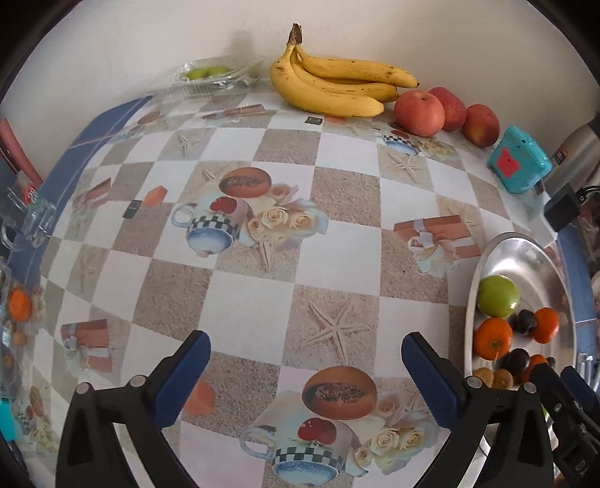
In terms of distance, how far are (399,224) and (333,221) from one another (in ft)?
0.197

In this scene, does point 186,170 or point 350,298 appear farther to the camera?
point 186,170

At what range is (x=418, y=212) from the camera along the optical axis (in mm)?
199

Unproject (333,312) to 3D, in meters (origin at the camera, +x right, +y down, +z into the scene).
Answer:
(0.021, 0.034, 0.163)

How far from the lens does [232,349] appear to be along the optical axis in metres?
0.149

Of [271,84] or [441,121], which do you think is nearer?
[441,121]

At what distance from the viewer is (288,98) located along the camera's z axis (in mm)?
250

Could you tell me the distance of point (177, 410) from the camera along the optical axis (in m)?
0.066

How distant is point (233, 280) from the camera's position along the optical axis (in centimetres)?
17.0

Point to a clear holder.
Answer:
[26, 214]

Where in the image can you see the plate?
(525,255)

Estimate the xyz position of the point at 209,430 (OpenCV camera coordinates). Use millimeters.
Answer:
(-67, 118, 122)

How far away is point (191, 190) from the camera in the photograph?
20.5 centimetres

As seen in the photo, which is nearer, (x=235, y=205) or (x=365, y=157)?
(x=235, y=205)

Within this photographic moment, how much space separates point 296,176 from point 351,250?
91mm

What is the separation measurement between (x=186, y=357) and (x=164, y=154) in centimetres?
26.1

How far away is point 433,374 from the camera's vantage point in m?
0.073

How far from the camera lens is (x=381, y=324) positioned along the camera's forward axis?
0.525ft

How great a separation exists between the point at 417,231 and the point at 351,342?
116mm
